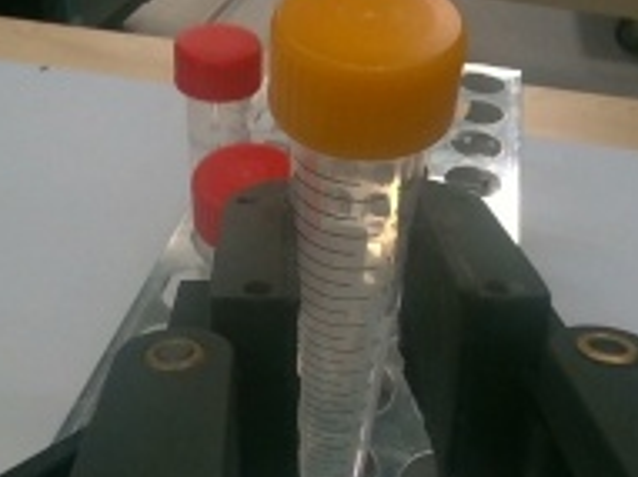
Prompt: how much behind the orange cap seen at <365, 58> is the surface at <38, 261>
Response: approximately 24.3 centimetres

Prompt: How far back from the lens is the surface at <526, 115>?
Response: approximately 46.5 centimetres

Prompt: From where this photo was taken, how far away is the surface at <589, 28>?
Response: approximately 221.0 centimetres

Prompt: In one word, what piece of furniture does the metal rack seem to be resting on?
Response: table

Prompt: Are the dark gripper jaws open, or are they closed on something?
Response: closed on a tube

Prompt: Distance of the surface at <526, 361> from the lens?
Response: approximately 7.8 centimetres

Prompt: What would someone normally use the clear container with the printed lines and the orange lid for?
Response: holding and measuring liquid samples

